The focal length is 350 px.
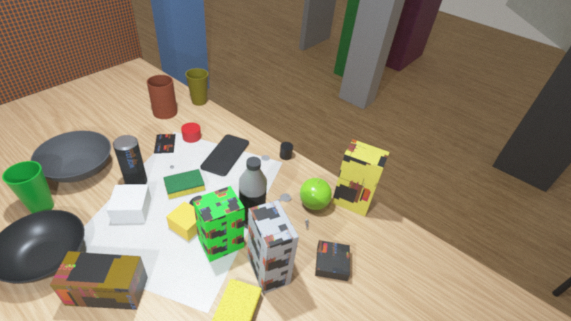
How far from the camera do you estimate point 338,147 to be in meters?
2.276

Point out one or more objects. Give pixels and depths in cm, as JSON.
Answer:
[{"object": "cup", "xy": [197, 85], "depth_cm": 109.0}, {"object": "box", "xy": [359, 177], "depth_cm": 79.7}, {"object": "cylinder", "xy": [286, 150], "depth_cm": 96.8}, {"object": "can", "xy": [130, 160], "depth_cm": 80.1}]

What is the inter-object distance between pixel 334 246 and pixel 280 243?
210 mm

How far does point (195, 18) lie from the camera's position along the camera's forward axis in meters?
2.255

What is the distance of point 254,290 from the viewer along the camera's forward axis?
26.54 inches

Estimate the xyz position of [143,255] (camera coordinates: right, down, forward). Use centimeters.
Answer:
(-29.6, 19.9, 73.5)

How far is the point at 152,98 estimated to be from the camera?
3.401 feet

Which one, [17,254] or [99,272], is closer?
[99,272]

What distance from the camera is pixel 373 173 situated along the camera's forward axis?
2.536ft

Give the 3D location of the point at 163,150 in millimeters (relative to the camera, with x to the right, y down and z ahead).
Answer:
(-340, -28, 977)

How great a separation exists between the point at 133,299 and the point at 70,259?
135 mm

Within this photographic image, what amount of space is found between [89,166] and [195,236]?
0.359m

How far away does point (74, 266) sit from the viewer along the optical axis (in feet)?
2.038

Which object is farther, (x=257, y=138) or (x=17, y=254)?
(x=257, y=138)

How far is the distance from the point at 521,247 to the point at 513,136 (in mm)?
673

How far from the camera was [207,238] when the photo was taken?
0.679 m

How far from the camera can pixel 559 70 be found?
1798 millimetres

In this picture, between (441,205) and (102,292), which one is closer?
(102,292)
